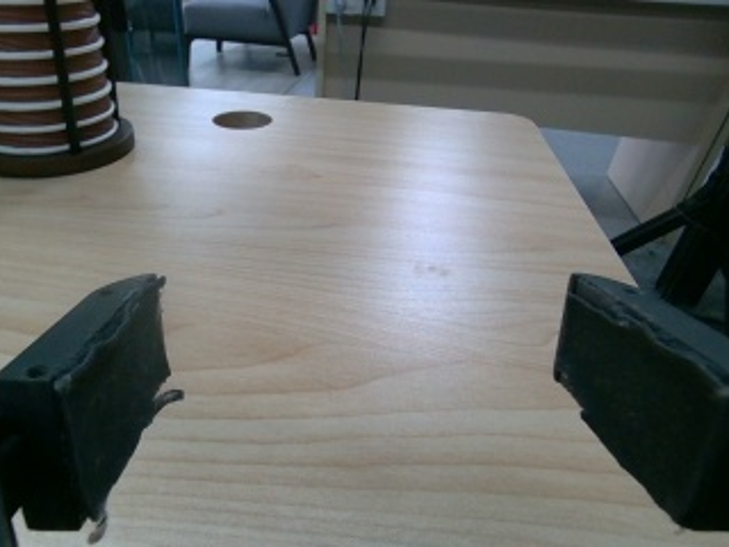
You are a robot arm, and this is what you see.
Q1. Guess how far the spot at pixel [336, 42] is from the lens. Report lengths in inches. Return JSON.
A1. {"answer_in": 58.6}

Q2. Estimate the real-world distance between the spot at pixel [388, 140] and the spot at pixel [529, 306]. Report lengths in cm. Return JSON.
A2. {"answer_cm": 21.3}

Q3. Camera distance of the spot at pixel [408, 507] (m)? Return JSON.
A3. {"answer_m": 0.141}

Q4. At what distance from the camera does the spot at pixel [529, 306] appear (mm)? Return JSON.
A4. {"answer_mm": 226}

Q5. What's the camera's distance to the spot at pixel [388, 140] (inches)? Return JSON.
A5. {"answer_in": 15.5}

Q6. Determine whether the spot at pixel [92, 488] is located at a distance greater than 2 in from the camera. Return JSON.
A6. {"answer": true}

